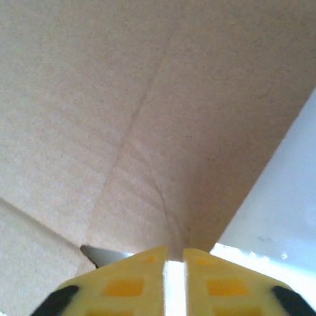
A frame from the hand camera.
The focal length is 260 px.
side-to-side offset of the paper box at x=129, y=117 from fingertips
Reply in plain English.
The TCP must translate sideways to align with the paper box at x=129, y=117, by 0.7 in to the left.
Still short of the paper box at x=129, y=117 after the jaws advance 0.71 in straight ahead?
Yes
